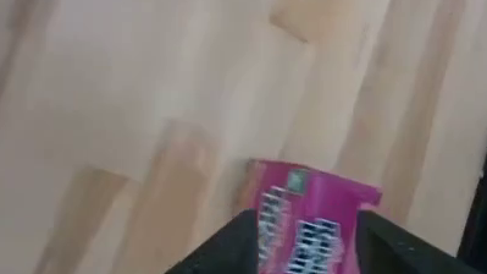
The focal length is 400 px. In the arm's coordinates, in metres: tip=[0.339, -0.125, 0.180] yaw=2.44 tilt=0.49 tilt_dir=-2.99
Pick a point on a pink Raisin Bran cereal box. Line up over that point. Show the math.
Pink Raisin Bran cereal box: pixel (308, 202)
Where the gripper would land: (203, 188)
Error right in the image ≈ 0.028 m
Error up in the image ≈ 0.000 m
Image right, in the arm's axes = (cos(yaw), sin(yaw)) = (cos(2.44), sin(2.44)) = (-0.764, 0.645)
Image up, in the arm's axes = (-sin(yaw), cos(yaw)) = (-0.645, -0.764)
Move = error right · image right + error up · image up = 0.028 · (-0.764, 0.645) + 0.000 · (-0.645, -0.764) = (-0.021, 0.018) m
Target = tip + move = (0.339, -0.125) + (-0.021, 0.018) = (0.318, -0.107) m
Distance to move = √((-0.021)² + 0.018²) = 0.028 m
Lined up before the move (within 0.02 m)? 0.028 ≥ 0.02, so no
